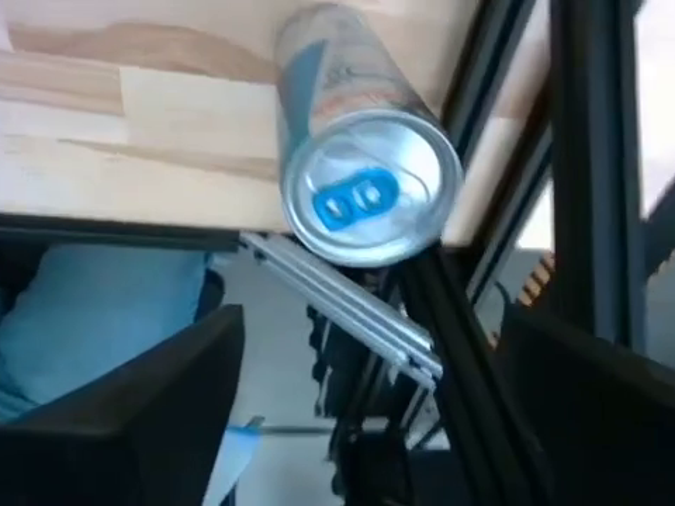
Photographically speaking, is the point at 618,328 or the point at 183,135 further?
the point at 183,135

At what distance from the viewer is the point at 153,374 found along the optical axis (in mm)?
70

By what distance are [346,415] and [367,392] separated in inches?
1.94

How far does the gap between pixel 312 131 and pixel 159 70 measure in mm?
148

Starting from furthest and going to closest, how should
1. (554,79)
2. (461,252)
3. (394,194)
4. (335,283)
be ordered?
(461,252)
(335,283)
(554,79)
(394,194)

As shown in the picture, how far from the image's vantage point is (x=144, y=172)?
26.4cm

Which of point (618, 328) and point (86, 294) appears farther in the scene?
point (86, 294)

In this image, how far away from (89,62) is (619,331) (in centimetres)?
25.6

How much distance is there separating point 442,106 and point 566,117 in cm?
11.0

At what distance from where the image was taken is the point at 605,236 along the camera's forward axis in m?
0.148

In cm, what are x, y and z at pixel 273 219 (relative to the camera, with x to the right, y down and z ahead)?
(-4.2, -2.2, 29.9)

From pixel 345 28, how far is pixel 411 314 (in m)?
0.172

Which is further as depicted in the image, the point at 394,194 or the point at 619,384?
the point at 394,194

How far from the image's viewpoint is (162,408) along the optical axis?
0.067 meters

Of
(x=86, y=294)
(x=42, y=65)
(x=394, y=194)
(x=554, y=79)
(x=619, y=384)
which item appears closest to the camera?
(x=619, y=384)

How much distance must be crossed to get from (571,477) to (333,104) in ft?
0.331

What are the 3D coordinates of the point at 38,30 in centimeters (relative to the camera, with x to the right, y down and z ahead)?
(-13.9, -10.4, 20.9)

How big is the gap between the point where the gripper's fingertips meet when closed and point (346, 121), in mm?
54

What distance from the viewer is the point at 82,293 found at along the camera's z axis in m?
0.522

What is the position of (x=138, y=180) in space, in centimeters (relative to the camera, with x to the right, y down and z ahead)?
(-11.7, -4.3, 26.7)

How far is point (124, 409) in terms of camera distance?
0.060 meters

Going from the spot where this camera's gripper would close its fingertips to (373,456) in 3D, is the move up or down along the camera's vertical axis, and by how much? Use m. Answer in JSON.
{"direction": "down", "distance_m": 0.183}

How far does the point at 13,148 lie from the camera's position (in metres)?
0.244

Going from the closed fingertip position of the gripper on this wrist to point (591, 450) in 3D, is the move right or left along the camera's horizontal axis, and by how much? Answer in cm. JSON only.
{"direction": "right", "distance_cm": 3.1}

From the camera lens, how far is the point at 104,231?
0.925ft

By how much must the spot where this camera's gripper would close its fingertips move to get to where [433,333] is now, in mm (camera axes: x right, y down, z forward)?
(44, 29, 152)

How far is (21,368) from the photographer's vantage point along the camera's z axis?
0.541 metres
